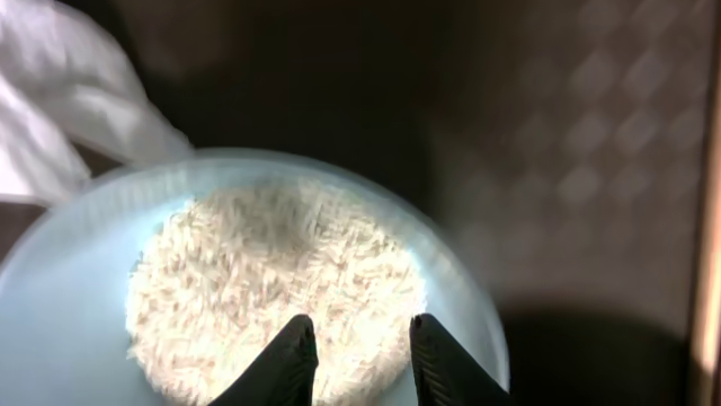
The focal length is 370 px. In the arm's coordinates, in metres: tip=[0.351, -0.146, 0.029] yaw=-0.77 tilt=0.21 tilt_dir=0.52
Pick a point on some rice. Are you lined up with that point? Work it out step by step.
Rice: at (270, 271)
Where the gripper would land: (355, 284)
Error right in the picture ≈ -0.027 m
Error up in the picture ≈ 0.005 m
Picture right, in the arm's axes = (cos(yaw), sin(yaw)) = (cos(-0.77), sin(-0.77)) = (0.718, -0.696)
Picture up, in the arm's axes = (-sin(yaw), cos(yaw)) = (0.696, 0.718)
Move = error right × picture right + error up × picture up = -0.027 × (0.718, -0.696) + 0.005 × (0.696, 0.718) = (-0.016, 0.022) m
Goal = tip + move = (0.351, -0.146) + (-0.016, 0.022) = (0.335, -0.124) m
Length of the move = √((-0.016)² + 0.022²) = 0.027 m
Lined up (within 0.02 m)? 0.027 ≥ 0.02, so no
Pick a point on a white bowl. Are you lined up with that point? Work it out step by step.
White bowl: at (68, 236)
Where the gripper would land: (355, 284)
Error right in the picture ≈ -0.078 m
Error up in the picture ≈ 0.022 m
Picture right, in the arm's axes = (cos(yaw), sin(yaw)) = (cos(-0.77), sin(-0.77)) = (0.718, -0.696)
Picture up, in the arm's axes = (-sin(yaw), cos(yaw)) = (0.696, 0.718)
Move = error right × picture right + error up × picture up = -0.078 × (0.718, -0.696) + 0.022 × (0.696, 0.718) = (-0.041, 0.070) m
Goal = tip + move = (0.351, -0.146) + (-0.041, 0.070) = (0.310, -0.076) m
Length of the move = √((-0.041)² + 0.070²) = 0.081 m
Lined up (within 0.02 m)? 0.081 ≥ 0.02, so no
